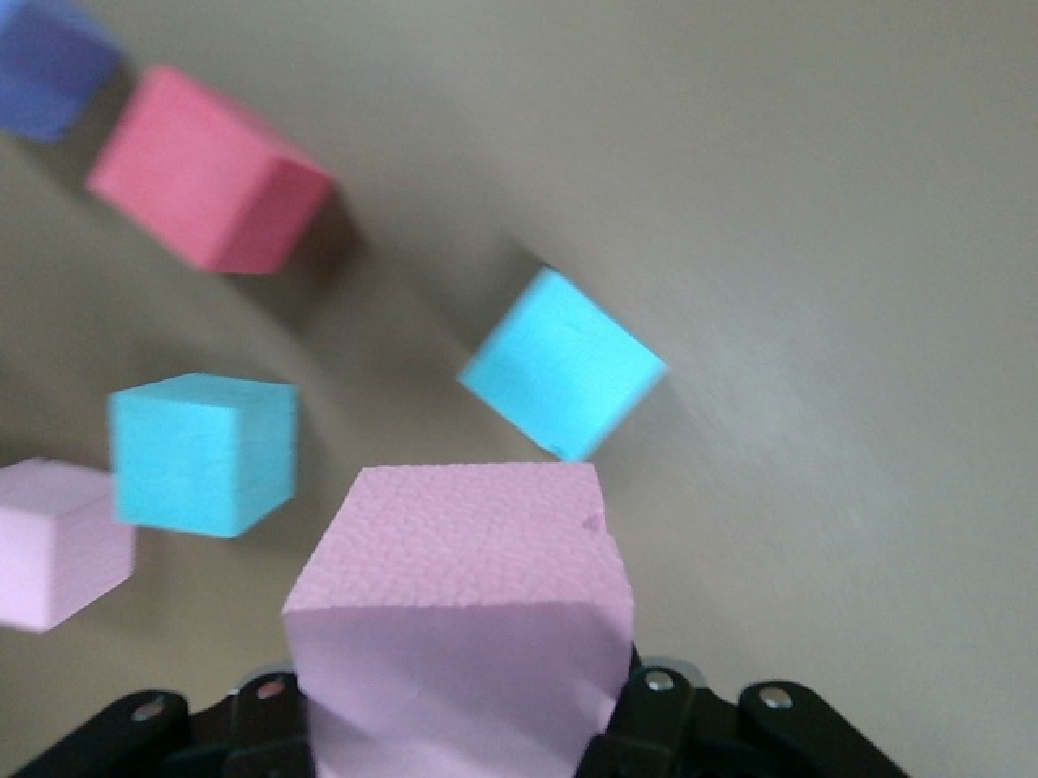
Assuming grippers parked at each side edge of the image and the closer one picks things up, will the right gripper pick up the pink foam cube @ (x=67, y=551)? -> no
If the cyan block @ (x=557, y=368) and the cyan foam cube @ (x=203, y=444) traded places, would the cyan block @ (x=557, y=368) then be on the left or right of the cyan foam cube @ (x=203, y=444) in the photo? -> left
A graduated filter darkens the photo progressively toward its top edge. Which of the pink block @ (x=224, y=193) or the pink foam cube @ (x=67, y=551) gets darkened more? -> the pink block
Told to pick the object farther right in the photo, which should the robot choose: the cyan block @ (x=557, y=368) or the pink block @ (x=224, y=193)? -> the cyan block
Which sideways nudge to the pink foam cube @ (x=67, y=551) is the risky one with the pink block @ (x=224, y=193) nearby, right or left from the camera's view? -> right
